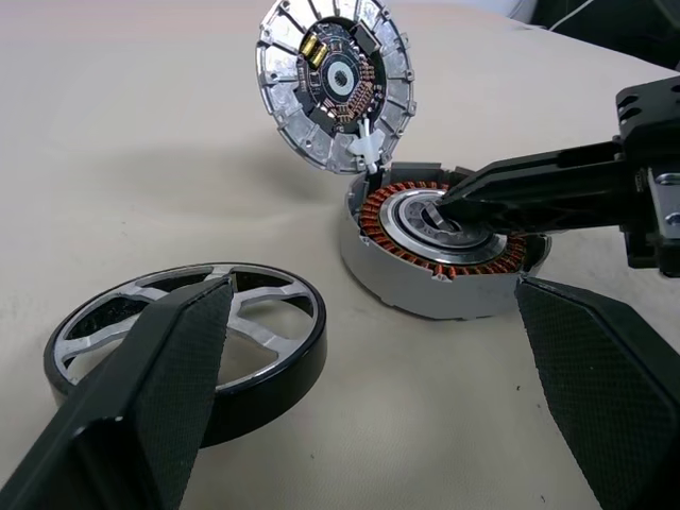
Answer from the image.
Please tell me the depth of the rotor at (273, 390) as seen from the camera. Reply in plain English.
It's 4.4 inches away.
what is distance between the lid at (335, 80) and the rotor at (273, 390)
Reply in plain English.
I get 6.1 inches.
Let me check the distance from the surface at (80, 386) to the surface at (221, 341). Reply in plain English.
approx 1.5 inches
